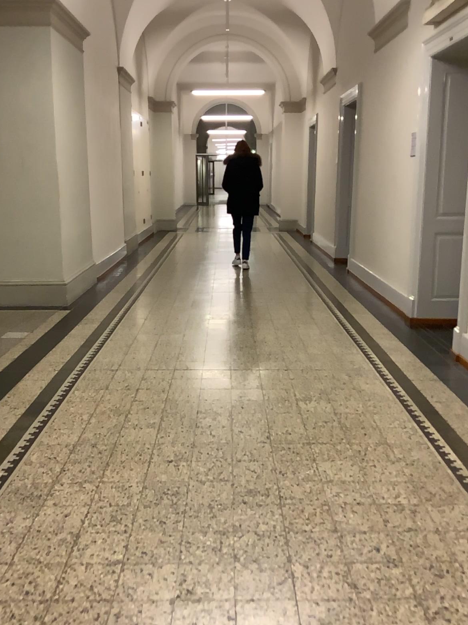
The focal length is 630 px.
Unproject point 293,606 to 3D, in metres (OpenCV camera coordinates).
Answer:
(0.19, 0.94, 2.08)

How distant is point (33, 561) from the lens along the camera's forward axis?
7.57ft

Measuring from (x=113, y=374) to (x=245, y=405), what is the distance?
1014 millimetres

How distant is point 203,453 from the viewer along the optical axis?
124 inches

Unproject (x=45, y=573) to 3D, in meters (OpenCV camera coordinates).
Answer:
(-0.66, 0.90, 2.24)

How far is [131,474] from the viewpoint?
9.68ft

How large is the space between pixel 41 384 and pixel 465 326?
3.03 meters

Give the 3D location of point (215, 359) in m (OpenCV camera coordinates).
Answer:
(-0.13, 0.34, 4.61)

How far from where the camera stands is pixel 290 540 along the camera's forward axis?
2.43m

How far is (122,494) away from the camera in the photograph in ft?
9.08

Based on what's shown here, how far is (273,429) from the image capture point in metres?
3.45

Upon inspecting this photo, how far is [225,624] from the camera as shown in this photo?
78.7 inches

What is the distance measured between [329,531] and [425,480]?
2.12 ft

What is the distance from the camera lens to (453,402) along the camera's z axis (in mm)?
3841

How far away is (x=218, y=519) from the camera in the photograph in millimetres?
2582

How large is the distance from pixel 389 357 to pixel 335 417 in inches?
50.1
